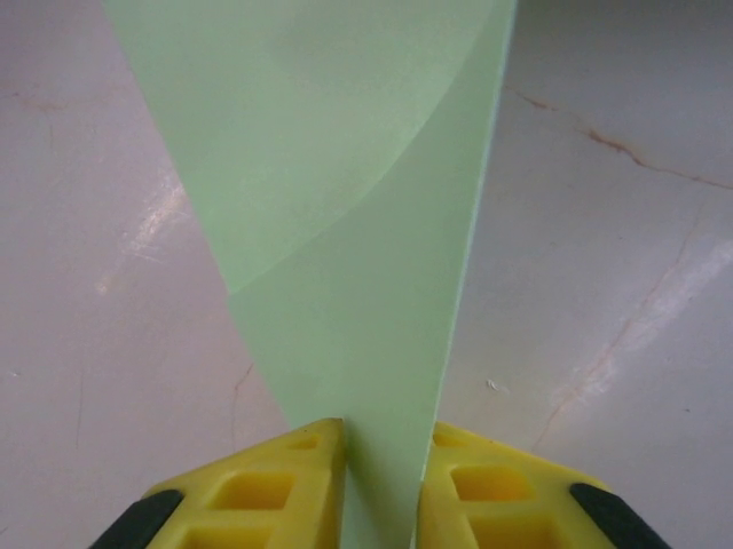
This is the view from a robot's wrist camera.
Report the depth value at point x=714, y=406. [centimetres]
9.8

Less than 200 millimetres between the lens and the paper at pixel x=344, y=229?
Yes.

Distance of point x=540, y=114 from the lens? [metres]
0.102

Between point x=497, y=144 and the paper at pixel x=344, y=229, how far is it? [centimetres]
4.0

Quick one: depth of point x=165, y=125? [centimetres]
11.5

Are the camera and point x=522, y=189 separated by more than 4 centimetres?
Yes.

